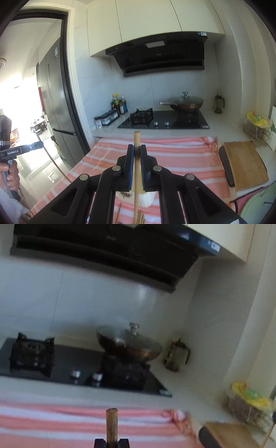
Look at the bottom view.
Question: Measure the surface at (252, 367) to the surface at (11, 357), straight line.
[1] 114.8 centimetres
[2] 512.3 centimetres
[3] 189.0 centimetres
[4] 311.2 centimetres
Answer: [1] 114.8 centimetres

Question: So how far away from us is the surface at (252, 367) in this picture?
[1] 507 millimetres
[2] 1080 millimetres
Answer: [2] 1080 millimetres

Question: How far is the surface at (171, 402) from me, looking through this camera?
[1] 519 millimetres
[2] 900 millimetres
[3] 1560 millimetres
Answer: [2] 900 millimetres

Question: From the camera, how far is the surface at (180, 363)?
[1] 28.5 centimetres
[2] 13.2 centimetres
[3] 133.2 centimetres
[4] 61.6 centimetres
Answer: [3] 133.2 centimetres

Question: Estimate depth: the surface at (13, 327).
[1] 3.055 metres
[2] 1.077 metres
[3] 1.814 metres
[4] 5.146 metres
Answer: [2] 1.077 metres

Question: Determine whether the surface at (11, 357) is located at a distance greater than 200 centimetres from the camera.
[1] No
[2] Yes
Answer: [1] No

